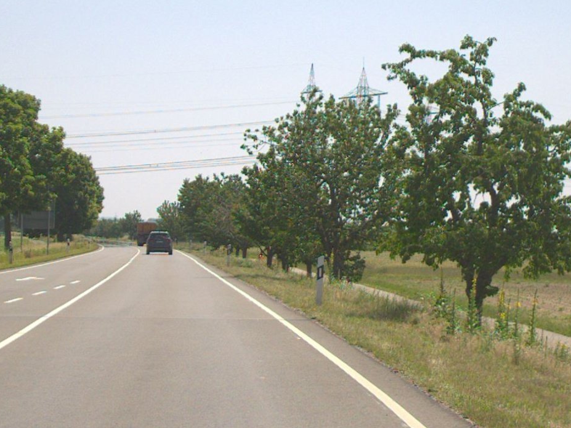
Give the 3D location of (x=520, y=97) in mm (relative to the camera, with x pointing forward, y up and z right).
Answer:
(41741, 2275, 4621)

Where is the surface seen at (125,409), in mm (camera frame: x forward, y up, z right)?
(17846, -1643, -1359)

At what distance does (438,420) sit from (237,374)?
552 centimetres

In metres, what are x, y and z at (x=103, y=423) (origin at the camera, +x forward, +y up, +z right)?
(16.52, -1.63, -1.43)

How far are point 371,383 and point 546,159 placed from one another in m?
19.4

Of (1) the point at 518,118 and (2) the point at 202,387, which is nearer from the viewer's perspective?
(2) the point at 202,387

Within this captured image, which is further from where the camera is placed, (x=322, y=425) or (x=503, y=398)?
(x=503, y=398)

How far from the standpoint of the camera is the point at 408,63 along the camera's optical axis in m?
40.9

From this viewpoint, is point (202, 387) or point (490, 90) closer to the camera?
point (202, 387)

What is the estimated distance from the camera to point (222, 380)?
69.5 feet

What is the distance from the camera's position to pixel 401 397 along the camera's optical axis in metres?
19.5

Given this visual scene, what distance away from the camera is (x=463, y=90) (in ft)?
132

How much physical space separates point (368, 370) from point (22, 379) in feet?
13.2

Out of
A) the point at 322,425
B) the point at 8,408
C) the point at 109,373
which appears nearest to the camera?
the point at 322,425

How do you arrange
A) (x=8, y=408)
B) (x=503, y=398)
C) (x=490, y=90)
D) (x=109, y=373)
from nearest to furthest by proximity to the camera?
(x=8, y=408), (x=503, y=398), (x=109, y=373), (x=490, y=90)

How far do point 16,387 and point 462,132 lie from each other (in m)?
22.0

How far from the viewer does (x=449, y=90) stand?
39570mm

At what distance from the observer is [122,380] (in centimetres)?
2119

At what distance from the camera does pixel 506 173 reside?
3941cm

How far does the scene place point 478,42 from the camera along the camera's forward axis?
41543 millimetres

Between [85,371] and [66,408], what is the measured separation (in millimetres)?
4670

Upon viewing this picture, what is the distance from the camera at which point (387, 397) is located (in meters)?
19.6

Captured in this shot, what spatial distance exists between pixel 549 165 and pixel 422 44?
3463 mm
